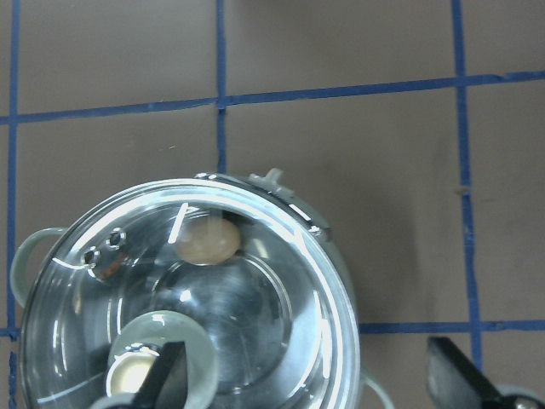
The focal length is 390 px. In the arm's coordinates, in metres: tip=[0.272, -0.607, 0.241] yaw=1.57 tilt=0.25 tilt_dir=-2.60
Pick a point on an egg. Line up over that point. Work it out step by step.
Egg: at (209, 239)
Going straight down, the gripper lands at: (315, 306)
Error right in the image ≈ -0.092 m
Error up in the image ≈ 0.052 m
Image right, in the arm's axes = (cos(yaw), sin(yaw)) = (cos(1.57), sin(1.57)) = (0.001, 1.000)
Image up, in the arm's axes = (-sin(yaw), cos(yaw)) = (-1.000, 0.001)
Move = error right * image right + error up * image up = -0.092 * (0.001, 1.000) + 0.052 * (-1.000, 0.001) = (-0.052, -0.092) m
New position = tip + move = (0.272, -0.607) + (-0.052, -0.092) = (0.220, -0.699) m
Distance to move = sqrt((-0.052)^2 + (-0.092)^2) = 0.106 m
Already lined up (within 0.02 m)? 0.106 >= 0.02, so no
